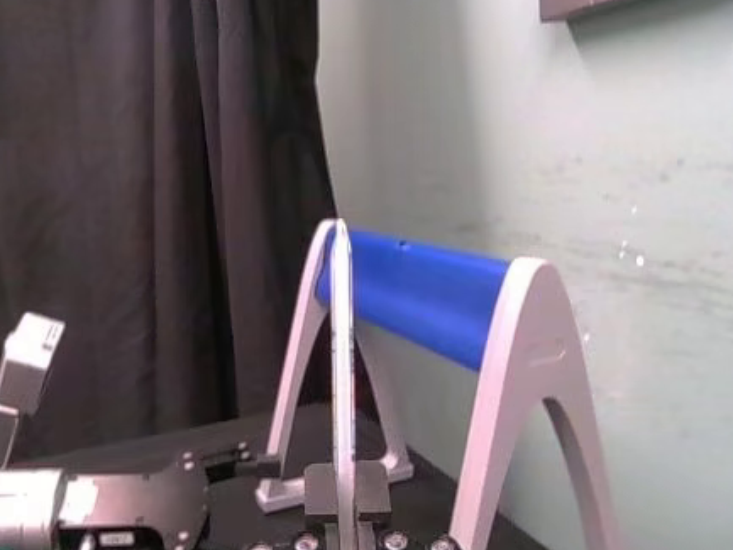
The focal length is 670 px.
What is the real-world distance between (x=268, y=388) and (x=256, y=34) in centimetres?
54.2

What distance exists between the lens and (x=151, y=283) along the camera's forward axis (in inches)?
46.31

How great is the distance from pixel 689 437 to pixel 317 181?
25.94 inches

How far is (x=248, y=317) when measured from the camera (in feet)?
3.355

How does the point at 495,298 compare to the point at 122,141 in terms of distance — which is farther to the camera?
the point at 122,141

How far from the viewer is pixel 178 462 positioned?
18.39 inches

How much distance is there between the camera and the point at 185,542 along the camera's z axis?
1.360 ft

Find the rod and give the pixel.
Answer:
(342, 366)

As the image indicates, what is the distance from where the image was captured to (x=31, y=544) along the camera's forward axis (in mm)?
405

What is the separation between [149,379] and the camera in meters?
1.184

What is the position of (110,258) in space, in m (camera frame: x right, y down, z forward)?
(-0.474, -0.031, 1.198)

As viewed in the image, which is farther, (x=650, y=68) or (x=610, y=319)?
(x=610, y=319)

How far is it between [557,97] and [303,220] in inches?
17.70

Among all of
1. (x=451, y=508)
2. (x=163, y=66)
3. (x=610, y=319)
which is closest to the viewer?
(x=451, y=508)

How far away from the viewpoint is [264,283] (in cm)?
101.5

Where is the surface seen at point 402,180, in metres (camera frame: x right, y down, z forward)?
(0.064, -0.177, 1.249)

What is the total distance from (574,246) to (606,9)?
0.946 ft

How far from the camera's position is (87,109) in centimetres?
119.0
